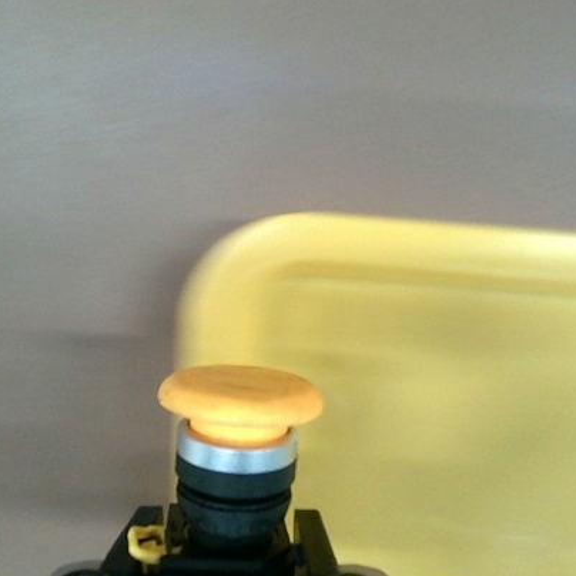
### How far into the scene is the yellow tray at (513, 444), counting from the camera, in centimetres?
21.7cm

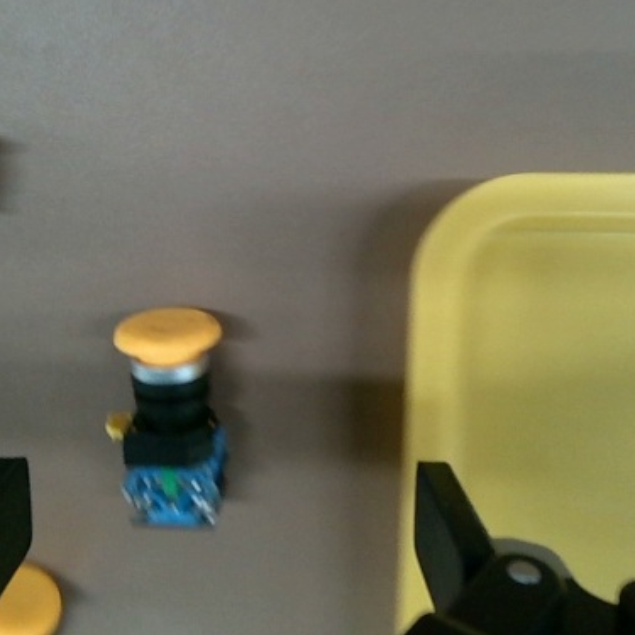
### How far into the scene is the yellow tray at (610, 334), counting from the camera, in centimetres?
24.8cm

